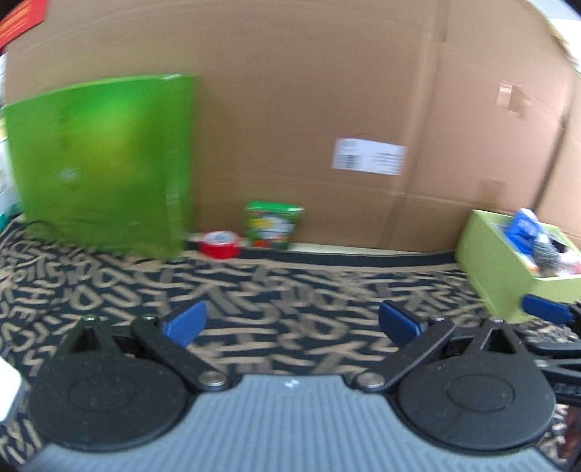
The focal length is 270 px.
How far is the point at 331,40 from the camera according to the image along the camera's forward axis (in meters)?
0.240

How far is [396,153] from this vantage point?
0.322 m

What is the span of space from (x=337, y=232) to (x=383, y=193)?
8.6 centimetres

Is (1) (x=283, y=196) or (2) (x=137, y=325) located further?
(1) (x=283, y=196)

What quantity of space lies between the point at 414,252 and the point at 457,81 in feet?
0.913

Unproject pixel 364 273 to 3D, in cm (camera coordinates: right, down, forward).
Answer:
(9.5, 4.9, 34.3)

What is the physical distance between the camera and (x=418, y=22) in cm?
22.0

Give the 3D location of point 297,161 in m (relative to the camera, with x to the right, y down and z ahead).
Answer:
(0.007, -0.093, 0.323)

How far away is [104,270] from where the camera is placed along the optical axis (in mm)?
269

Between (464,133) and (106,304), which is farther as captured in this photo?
(464,133)

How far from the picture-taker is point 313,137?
30.7 centimetres

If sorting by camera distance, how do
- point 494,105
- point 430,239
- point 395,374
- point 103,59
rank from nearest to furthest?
1. point 395,374
2. point 103,59
3. point 494,105
4. point 430,239

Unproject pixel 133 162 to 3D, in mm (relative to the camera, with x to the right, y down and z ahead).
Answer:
(-163, -76, 235)

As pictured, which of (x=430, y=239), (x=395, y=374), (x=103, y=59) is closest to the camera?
(x=395, y=374)

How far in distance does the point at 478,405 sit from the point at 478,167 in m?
0.411

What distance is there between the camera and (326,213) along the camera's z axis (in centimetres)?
36.6

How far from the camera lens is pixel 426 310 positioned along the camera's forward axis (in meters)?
0.295

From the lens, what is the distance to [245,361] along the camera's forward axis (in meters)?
0.214

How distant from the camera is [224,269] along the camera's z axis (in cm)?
31.3

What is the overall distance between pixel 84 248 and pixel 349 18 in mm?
441

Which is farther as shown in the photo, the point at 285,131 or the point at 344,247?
the point at 344,247

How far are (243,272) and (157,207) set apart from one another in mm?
124

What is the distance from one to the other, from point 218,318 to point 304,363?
0.094m
